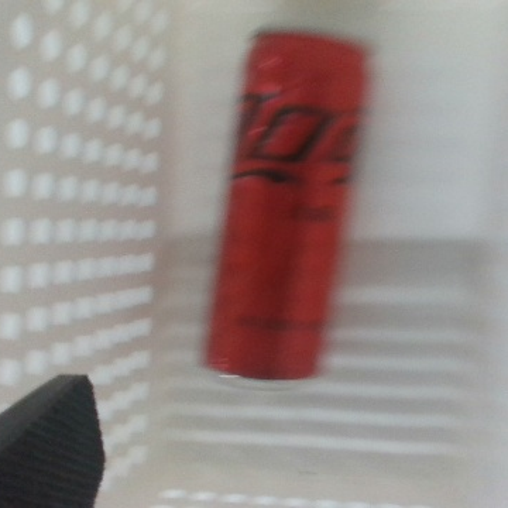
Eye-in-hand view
* **the red can located at (287,205) from gripper fingertips:** 14 cm
